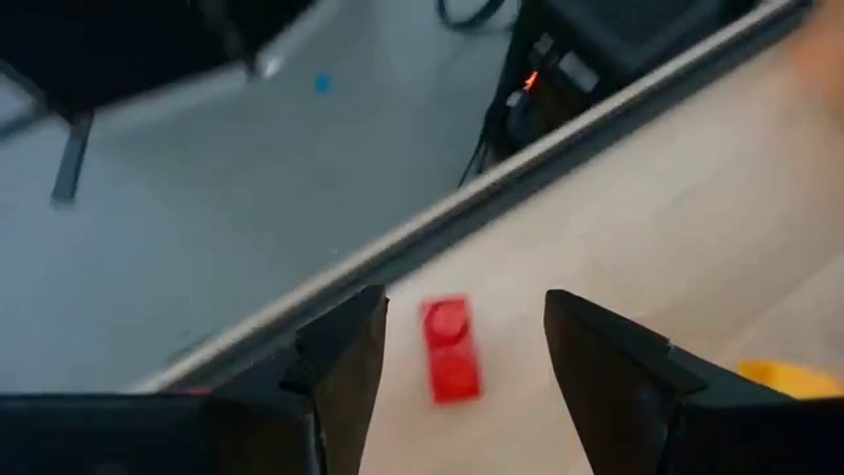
Q1. Is the fingertip distance to the red two-stud block @ 452,356 shorter than 100 mm? Reply YES or NO.
A1. NO

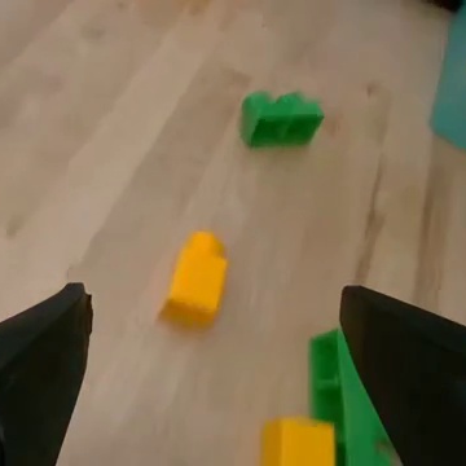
Q2. Is the fingertip distance to the small yellow block @ 297,438 shorter than 200 mm? Reply YES or NO.
A2. YES

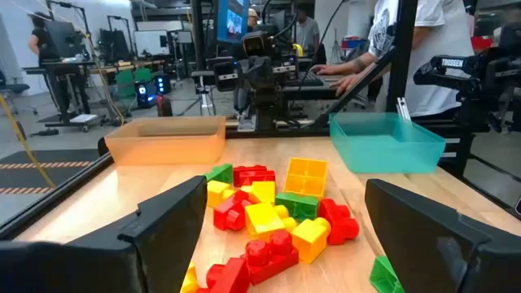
Q3. Is the fingertip distance to the green block @ 301,206 shorter than 600 mm? Reply YES or NO.
A3. YES

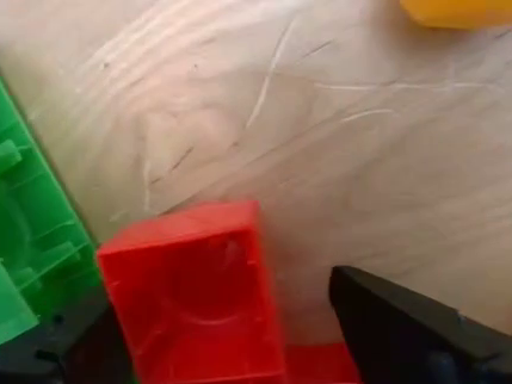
Q4. Is the fingertip distance to the red two-stud block @ 182,266 shorter than 70 mm? Reply YES or NO.
A4. YES

